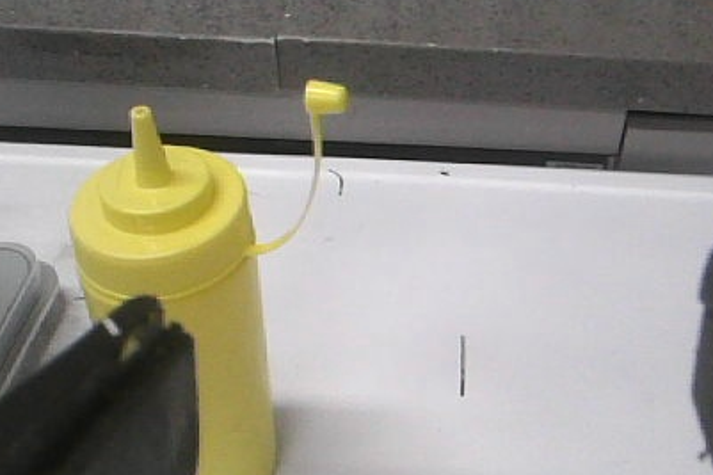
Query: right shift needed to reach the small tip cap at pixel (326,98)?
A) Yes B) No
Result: B
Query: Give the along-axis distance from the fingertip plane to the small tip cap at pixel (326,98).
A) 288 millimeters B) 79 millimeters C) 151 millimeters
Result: C
